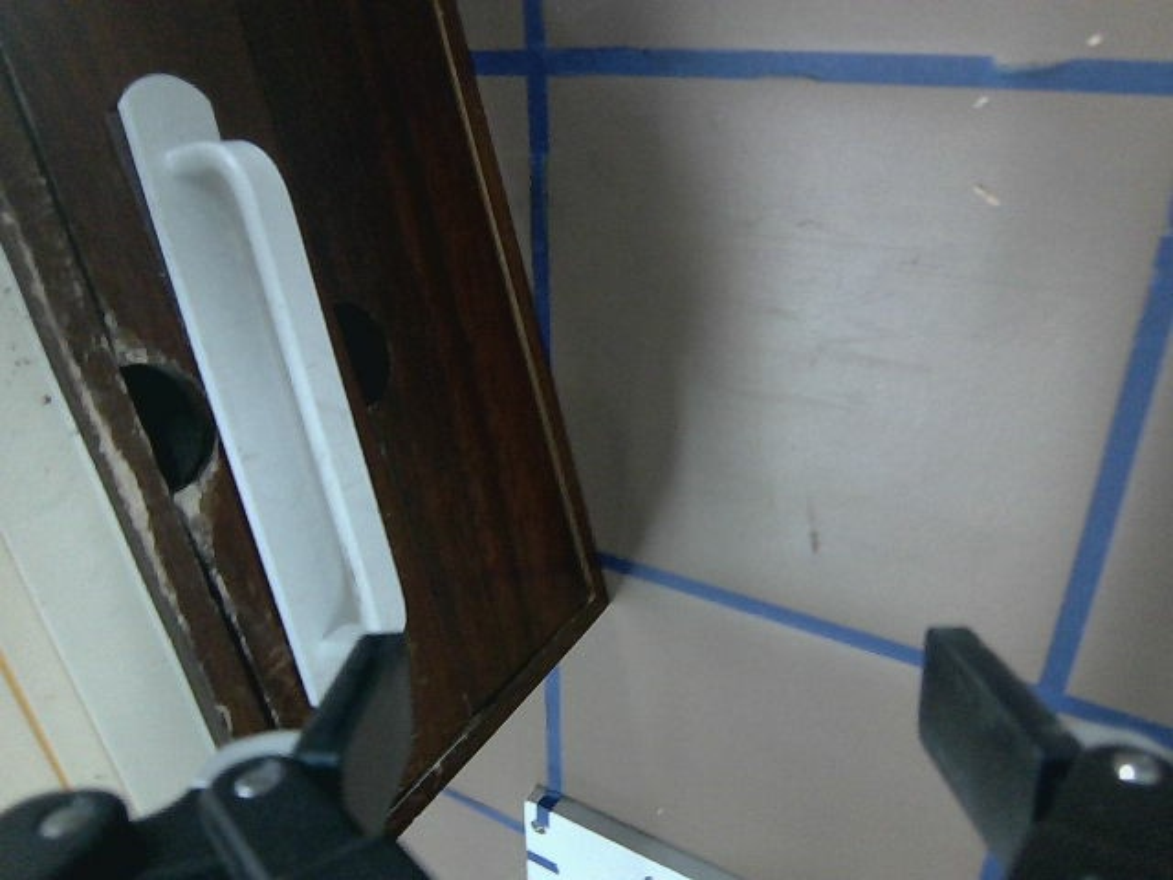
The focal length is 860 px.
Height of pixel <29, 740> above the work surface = 25 cm.
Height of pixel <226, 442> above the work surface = 17 cm.
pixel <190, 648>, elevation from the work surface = 21 cm.
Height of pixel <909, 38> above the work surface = 0 cm.
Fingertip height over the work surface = 21 cm.
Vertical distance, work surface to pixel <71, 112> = 18 cm.
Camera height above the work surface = 32 cm.
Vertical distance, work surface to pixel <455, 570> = 10 cm.
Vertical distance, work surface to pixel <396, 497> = 11 cm.
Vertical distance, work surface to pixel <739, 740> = 0 cm.
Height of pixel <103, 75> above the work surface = 17 cm.
